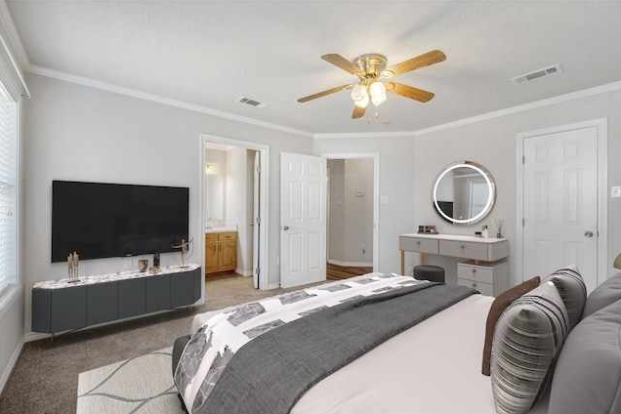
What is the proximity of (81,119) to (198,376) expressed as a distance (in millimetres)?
2855

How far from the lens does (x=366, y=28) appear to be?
6.77ft

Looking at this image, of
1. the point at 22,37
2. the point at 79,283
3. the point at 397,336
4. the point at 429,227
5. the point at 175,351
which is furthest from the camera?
the point at 429,227

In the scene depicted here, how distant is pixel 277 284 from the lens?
4490mm

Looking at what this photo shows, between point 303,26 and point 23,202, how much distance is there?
2.81 m

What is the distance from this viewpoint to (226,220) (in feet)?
19.5

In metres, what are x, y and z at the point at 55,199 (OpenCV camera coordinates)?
(-2.36, -0.07, 2.74)

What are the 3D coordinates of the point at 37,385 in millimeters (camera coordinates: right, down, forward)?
(-1869, 1221, 2029)

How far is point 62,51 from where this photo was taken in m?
2.41

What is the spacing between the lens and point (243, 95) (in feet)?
10.9

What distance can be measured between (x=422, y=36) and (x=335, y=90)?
73 cm

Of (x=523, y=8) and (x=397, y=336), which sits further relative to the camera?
(x=523, y=8)

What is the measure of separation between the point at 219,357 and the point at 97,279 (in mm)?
2215

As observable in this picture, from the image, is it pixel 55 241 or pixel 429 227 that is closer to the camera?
pixel 55 241

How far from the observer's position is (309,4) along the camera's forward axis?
72.7 inches

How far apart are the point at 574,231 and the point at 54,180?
5.36 metres

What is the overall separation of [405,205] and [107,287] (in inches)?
161

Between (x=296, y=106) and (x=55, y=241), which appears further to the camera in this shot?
(x=296, y=106)

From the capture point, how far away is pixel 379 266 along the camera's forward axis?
4.84m

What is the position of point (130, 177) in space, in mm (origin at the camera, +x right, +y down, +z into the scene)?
(-1937, -319, 3190)

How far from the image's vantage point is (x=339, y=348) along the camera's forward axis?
48.2 inches

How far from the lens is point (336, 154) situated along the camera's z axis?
494 centimetres

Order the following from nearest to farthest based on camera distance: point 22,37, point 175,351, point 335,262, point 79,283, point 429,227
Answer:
point 175,351 → point 22,37 → point 79,283 → point 429,227 → point 335,262
